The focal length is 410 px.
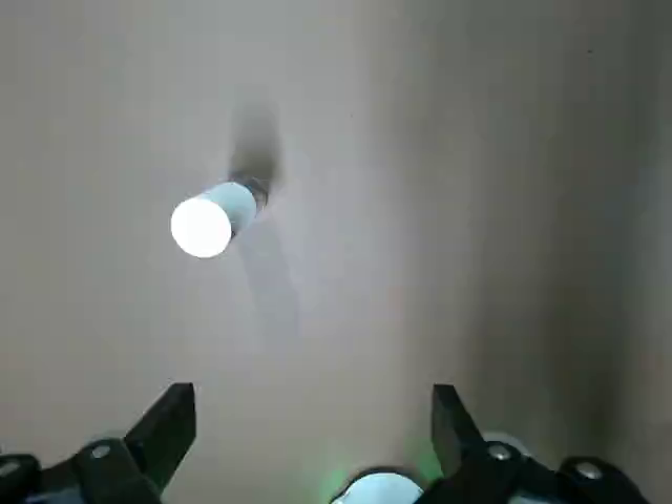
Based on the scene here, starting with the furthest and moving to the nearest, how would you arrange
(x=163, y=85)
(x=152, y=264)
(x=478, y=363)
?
(x=478, y=363), (x=152, y=264), (x=163, y=85)

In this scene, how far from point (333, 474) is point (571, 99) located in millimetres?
683

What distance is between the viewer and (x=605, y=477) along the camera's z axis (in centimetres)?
8.7

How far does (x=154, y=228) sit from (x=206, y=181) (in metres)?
0.10

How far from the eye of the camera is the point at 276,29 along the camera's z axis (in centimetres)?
49.3

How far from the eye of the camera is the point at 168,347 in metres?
0.64

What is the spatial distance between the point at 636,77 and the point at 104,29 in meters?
0.66

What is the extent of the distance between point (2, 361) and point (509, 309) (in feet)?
2.62

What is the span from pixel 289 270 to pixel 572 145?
1.365 ft

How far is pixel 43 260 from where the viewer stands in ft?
1.94

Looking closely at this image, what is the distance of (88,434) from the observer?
69.2 cm

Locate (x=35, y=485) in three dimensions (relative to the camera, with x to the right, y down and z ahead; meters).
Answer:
(-0.070, 0.052, 0.093)

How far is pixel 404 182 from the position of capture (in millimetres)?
547

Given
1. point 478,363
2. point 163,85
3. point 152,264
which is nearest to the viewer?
point 163,85

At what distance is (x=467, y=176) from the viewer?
0.54 meters

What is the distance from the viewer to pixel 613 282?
585 mm

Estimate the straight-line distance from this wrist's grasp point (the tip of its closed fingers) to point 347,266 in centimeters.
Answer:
43.3

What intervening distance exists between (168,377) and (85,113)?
0.41 metres

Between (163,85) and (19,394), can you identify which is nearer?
(163,85)

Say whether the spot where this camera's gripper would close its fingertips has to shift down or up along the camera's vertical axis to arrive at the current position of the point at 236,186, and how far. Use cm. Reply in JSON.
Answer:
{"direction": "up", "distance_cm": 13.2}

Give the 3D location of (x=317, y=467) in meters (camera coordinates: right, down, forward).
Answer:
(-0.035, 0.365, 0.704)

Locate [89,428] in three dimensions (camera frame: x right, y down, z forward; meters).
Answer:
(-0.423, 0.292, 0.689)

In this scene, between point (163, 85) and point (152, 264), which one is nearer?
point (163, 85)

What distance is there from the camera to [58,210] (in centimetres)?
56.7

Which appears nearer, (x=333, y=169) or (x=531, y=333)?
(x=333, y=169)

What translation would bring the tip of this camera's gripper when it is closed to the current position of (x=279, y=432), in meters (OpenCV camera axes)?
(-0.089, 0.242, 0.526)

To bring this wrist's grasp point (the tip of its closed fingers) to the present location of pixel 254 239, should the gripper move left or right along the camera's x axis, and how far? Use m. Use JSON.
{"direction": "left", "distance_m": 0.109}
